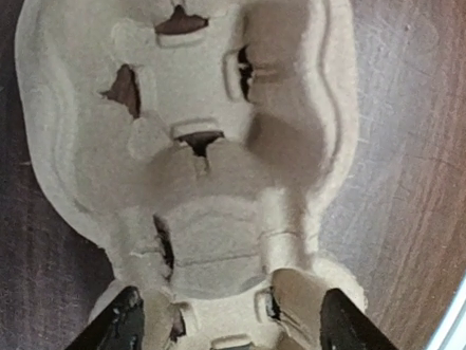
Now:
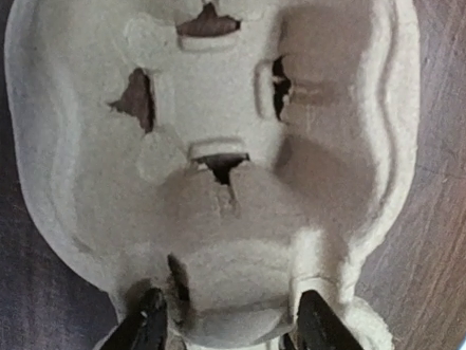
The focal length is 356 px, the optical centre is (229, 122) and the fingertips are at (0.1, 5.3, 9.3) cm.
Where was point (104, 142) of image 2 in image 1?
[97, 123]
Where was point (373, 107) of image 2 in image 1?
[315, 78]
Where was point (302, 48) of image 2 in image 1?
[260, 36]
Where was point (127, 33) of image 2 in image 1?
[113, 35]
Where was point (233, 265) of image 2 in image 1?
[206, 218]
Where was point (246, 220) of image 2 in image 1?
[218, 181]
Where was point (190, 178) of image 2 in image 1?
[173, 154]
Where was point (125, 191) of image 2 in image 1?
[117, 167]
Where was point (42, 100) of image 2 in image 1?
[46, 89]
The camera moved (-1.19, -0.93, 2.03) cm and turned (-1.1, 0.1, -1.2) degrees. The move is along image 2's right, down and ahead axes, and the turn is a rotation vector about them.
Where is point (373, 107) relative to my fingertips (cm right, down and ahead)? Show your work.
Same point in image 1: (315, 78)
Lens distortion: too large to triangulate
Estimated depth: about 8.6 cm
Right of the camera: about 3.7 cm
Down from the camera: about -0.4 cm
Offset = (right, down, depth) - fingertips = (3.7, -0.4, 8.6) - (0.1, 5.3, 9.3) = (3.6, -5.7, -0.7) cm
Is that point where the fingertips would close? no
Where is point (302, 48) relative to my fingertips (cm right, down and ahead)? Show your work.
Same point in image 1: (260, 36)
Lens distortion: small
With the camera's turn undone = (260, 36) rotated by (1.1, -0.1, 1.2) degrees = (261, 29)
Parallax in x = 261 - 302 = -41 px
Pixels from centre = 261 - 229 = 32 px
Depth = (focal length * move right - pixels from centre * move ahead) / parallax = (356 * (-1.19) - 32 * 2.03) / (-41) = (-423.64 - 64.96) / (-41) = -488.6 / (-41) = 11.9 cm
Right of the camera = (x - centre x) * depth / focal length = (302 - 229) * 11.9 / 356 = 2.4 cm
Down from the camera = (y - centre y) * depth / focal length = (48 - 122) * 11.9 / 356 = -2.5 cm
Offset = (right, down, depth) - fingertips = (2.4, -2.5, 11.9) - (0.1, 5.3, 9.3) = (2.3, -7.8, 2.6) cm
Is that point where the fingertips would close? no
